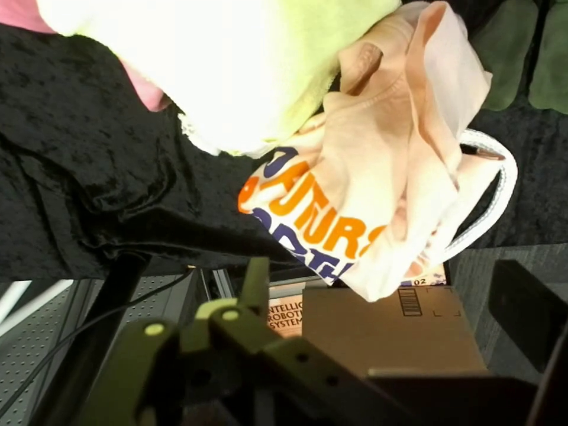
Q1. Can you tell how far the peach bag @ (x=380, y=154) is from the camera, in mm?
A1. 256 millimetres.

Q2. how far away is point (x=478, y=44) from the camera in this shot
Measure in mm.
A2. 321 millimetres.

Q3. quick check: point (x=272, y=126) or point (x=444, y=339) closer to cam?
A3. Point (x=272, y=126).

Q4. Which is closer to the camera if you compare point (x=19, y=48) and point (x=29, y=261)?
A4. Point (x=19, y=48).

